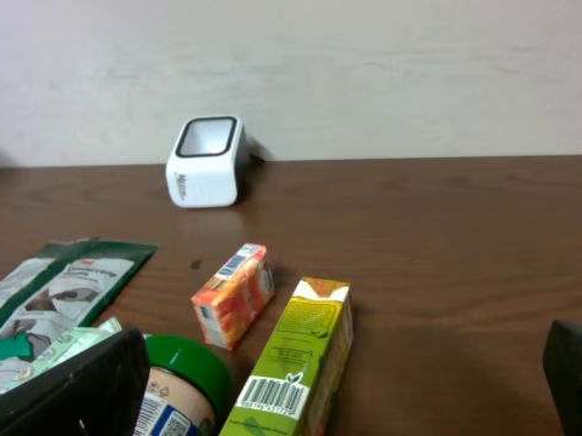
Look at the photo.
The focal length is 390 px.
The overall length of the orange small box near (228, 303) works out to 0.071 m.
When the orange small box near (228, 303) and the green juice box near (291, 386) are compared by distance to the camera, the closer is the green juice box.
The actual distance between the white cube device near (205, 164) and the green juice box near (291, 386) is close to 0.342 m.
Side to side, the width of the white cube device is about 0.099 m.
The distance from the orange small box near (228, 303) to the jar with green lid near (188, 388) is 0.081 m.
